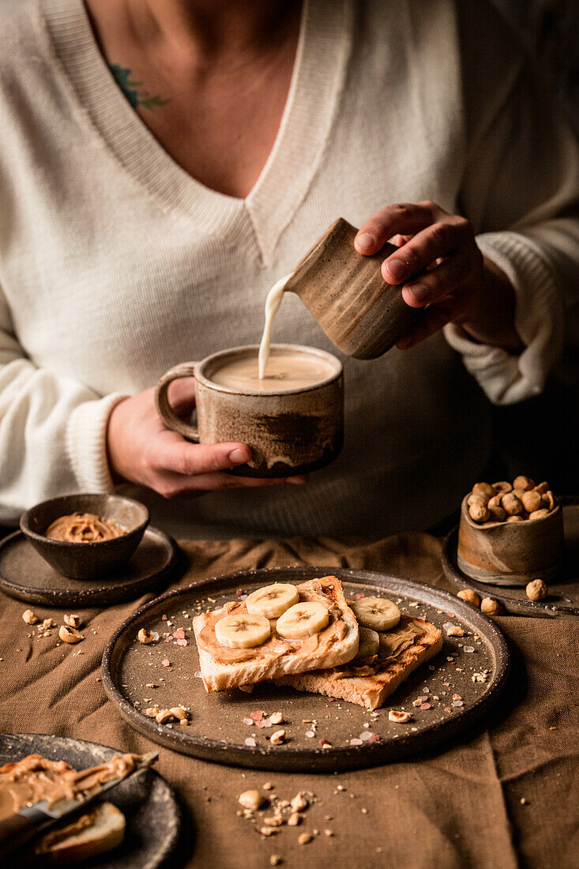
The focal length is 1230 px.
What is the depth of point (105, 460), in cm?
102.8
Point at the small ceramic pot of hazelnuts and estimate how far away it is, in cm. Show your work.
Position in the image: (510, 532)
Endpoints: (464, 573), (553, 494)
Size in the image = √((553 − 464)² + (573 − 494)²) = 119 px
True size ≈ 8.5 cm
Depth = focal length × true size ÷ size in the image = 1230 × 8.5 ÷ 119 = 87.9 cm
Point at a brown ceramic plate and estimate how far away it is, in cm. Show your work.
Position in the image: (297, 710)
Endpoints: (106, 682), (502, 682)
Size in the image = 502 − 106 = 396 px
True size ≈ 24.9 cm
Depth = focal length × true size ÷ size in the image = 1230 × 24.9 ÷ 396 = 77.3 cm
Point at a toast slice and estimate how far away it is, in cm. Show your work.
Position in the image: (374, 668)
Endpoints: (277, 684), (441, 635)
Size in the image = √((441 − 277)² + (684 − 635)²) = 171 px
True size ≈ 10.7 cm
Depth = focal length × true size ÷ size in the image = 1230 × 10.7 ÷ 171 = 77.0 cm
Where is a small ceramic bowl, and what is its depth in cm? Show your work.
Position in the image: (86, 551)
Endpoints: (26, 537), (144, 530)
Size in the image = √((144 − 26)² + (537 − 530)²) = 118 px
True size ≈ 8.8 cm
Depth = focal length × true size ÷ size in the image = 1230 × 8.8 ÷ 118 = 91.7 cm
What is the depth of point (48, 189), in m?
1.04
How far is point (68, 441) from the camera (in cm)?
103.9
